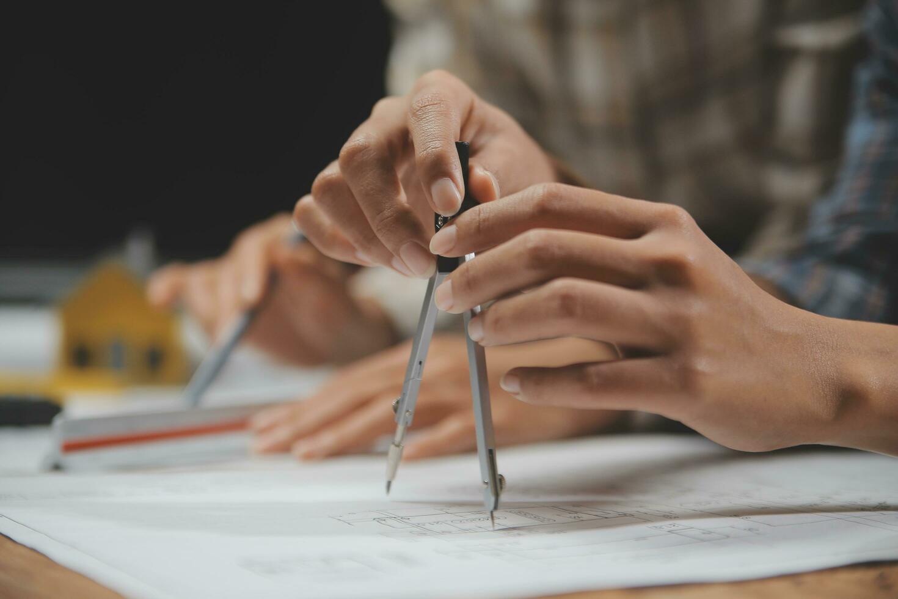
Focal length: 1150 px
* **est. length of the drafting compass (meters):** 0.138
